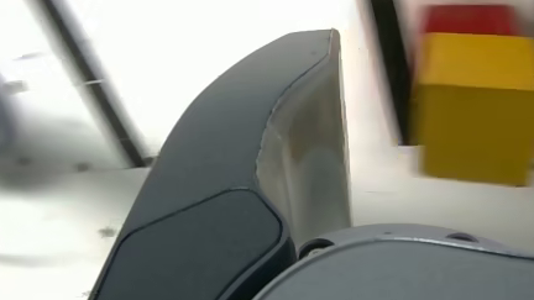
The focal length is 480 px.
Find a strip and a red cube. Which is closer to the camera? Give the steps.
Strip: at (76, 59), depth: about 29.2 cm
Red cube: at (469, 19), depth: about 20.9 cm
Comparison: 20.9 < 29.2
Closer to the camera: red cube
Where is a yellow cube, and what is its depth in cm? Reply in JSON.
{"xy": [482, 108], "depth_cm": 15.7}
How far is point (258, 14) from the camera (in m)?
0.248
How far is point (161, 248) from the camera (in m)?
0.068
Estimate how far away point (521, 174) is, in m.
0.166
